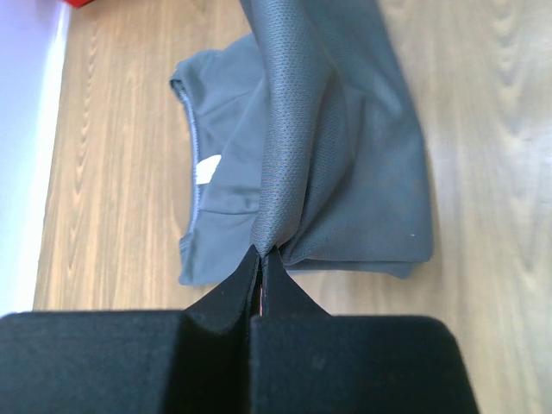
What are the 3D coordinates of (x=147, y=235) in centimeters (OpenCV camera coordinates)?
(-13.8, 2.5, 35.5)

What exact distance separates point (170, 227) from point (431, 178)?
0.805 feet

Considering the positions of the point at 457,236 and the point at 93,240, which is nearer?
the point at 457,236

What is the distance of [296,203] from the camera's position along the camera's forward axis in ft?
0.436

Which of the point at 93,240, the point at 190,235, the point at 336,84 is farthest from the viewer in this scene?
the point at 93,240

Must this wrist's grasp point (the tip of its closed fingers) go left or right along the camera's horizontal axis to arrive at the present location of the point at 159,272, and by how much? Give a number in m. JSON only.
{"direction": "left", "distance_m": 0.114}

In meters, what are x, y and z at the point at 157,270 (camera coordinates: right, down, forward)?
(-0.123, 0.060, 0.341)

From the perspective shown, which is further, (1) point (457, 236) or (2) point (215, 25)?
(2) point (215, 25)

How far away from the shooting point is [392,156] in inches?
9.04

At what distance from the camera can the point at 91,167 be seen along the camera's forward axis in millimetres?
410

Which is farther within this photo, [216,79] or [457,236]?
[216,79]

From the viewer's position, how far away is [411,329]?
0.032 meters

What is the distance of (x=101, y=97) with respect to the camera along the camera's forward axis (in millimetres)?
422

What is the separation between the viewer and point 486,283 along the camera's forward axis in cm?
22.1

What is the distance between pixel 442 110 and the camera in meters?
0.248

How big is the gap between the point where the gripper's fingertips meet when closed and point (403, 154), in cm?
13.7

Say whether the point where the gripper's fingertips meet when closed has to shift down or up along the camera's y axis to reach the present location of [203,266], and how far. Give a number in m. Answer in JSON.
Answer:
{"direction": "down", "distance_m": 0.032}

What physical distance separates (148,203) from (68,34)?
1.029 ft

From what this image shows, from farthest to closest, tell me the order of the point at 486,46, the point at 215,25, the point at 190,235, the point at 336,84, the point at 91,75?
the point at 91,75 > the point at 215,25 > the point at 190,235 > the point at 486,46 > the point at 336,84

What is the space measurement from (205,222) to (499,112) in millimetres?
249

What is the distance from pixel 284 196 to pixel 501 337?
0.606 feet

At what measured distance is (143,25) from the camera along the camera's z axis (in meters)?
0.407

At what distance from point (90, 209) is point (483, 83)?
16.30 inches

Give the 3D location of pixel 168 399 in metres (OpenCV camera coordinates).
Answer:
(-0.011, 0.019, 0.033)

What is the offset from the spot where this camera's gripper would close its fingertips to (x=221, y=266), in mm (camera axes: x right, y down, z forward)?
(-45, 31, 153)

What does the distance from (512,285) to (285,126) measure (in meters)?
0.190

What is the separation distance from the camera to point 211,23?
35.9 cm
